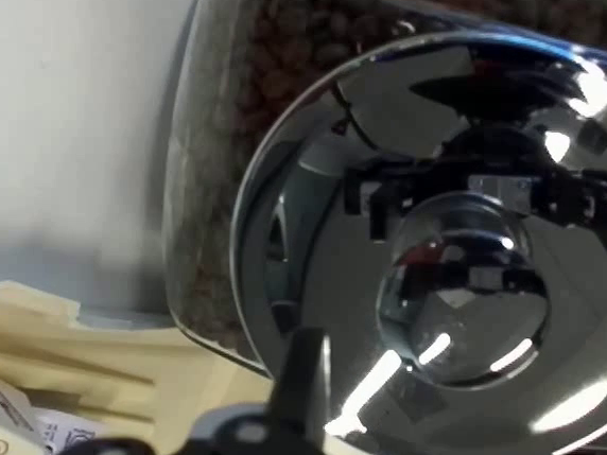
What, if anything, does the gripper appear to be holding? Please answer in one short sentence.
The gripper does not appear to be holding anything.
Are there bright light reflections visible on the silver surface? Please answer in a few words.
Yes, there are several.
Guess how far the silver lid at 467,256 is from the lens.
roughly 19.9 cm
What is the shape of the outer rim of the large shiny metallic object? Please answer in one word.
Round
